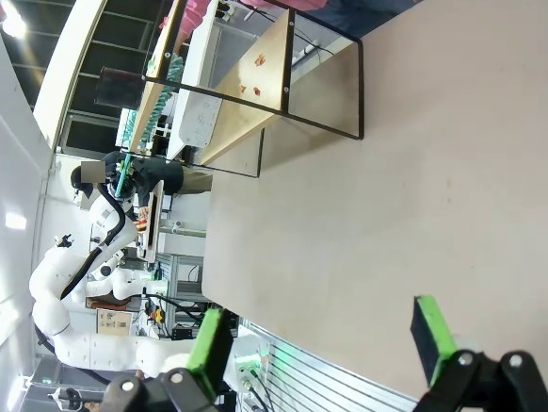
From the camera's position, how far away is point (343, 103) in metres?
0.619

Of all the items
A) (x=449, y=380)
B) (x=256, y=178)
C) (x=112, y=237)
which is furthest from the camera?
(x=112, y=237)

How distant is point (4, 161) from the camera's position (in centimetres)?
270.5

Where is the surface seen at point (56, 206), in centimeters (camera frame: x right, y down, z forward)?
(-341.4, -1.3, 457.4)

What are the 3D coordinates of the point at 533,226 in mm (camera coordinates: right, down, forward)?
(274, 21, 284)

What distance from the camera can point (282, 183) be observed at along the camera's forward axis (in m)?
0.786

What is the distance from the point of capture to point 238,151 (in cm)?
106.9

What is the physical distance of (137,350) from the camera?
34.33 inches

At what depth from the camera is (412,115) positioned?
46.2 centimetres

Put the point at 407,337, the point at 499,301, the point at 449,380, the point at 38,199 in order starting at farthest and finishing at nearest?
the point at 38,199 → the point at 407,337 → the point at 499,301 → the point at 449,380

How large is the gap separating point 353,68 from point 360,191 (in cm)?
24.8

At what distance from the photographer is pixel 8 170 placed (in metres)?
2.849

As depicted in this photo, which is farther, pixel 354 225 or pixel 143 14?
pixel 143 14

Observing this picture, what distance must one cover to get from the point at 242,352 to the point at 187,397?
3.317 ft

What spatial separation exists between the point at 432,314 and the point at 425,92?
0.422 m

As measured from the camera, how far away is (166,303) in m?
2.262

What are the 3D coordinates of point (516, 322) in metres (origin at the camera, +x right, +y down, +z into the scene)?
(0.259, 0.124, 0.281)

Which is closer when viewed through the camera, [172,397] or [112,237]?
[172,397]

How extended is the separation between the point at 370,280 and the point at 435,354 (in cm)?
41.0

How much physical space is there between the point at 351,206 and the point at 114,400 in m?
0.512

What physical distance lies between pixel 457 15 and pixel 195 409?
542 millimetres

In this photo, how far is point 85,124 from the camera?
14.997ft

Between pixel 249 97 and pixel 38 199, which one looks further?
pixel 38 199
